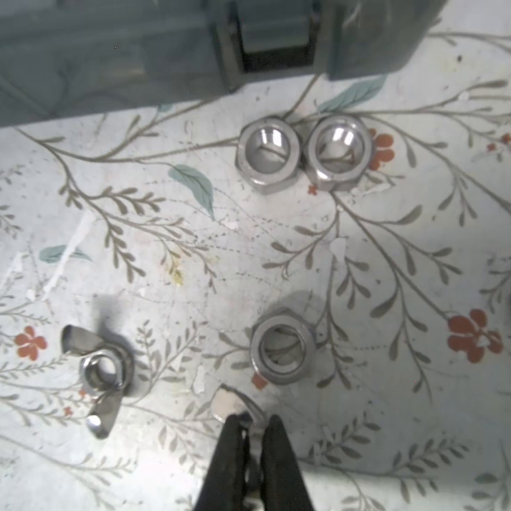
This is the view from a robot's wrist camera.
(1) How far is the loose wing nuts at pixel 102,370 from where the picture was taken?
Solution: That's 12.6 centimetres.
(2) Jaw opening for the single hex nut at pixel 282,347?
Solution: Probably around 2.4 centimetres.
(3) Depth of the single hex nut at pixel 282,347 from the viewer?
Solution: Estimated at 11.7 centimetres.
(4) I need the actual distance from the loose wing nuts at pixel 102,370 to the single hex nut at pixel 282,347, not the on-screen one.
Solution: Roughly 7.6 centimetres.
